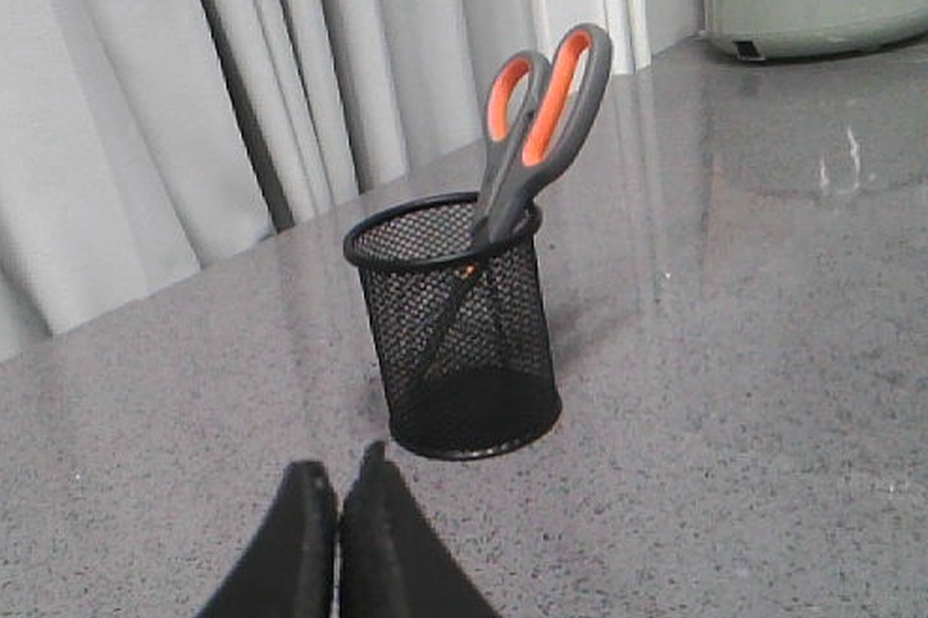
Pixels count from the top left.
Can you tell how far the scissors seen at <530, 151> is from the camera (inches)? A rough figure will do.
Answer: 16 in
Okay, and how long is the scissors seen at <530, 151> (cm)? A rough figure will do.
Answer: 11 cm
